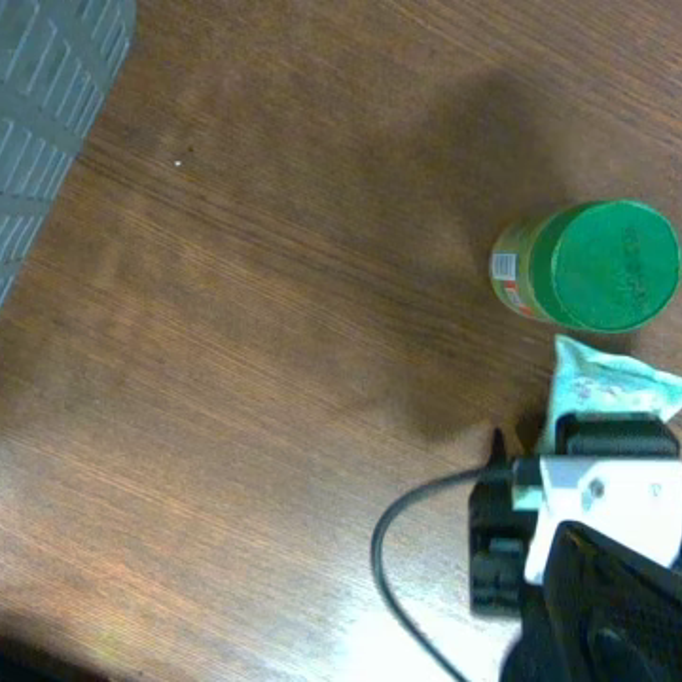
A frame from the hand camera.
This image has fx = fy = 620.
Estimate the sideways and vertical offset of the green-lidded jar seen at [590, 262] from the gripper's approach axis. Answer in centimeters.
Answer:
16.9 right / 2.6 down
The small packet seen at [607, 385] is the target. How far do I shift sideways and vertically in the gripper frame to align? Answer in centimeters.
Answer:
20.7 right / 10.5 down
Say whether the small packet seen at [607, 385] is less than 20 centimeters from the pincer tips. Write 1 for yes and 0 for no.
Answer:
0
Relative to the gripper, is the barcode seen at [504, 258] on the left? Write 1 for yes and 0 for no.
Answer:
0
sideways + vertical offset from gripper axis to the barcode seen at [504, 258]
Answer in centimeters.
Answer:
14.9 right / 4.2 down
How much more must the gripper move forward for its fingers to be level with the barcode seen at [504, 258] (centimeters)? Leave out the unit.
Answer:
27.4
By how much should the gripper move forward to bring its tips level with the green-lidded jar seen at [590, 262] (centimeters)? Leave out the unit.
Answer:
22.0
